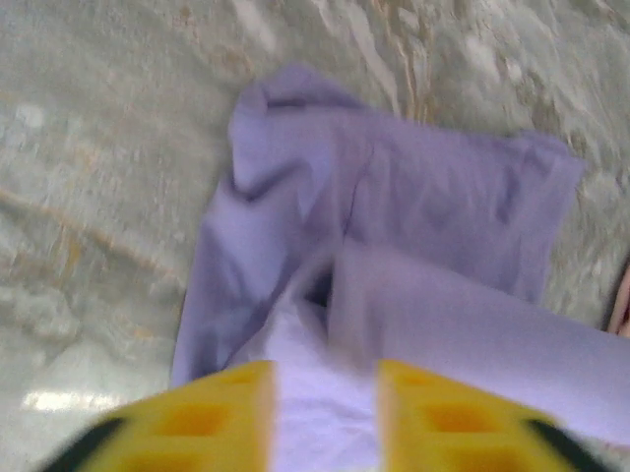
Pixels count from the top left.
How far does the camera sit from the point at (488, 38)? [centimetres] 25.8 cm
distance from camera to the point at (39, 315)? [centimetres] 18.3 cm
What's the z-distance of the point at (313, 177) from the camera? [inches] 8.5 in
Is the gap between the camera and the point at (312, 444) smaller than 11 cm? no
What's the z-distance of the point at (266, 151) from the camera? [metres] 0.204 m
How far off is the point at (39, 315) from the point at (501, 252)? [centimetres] 29.4 cm
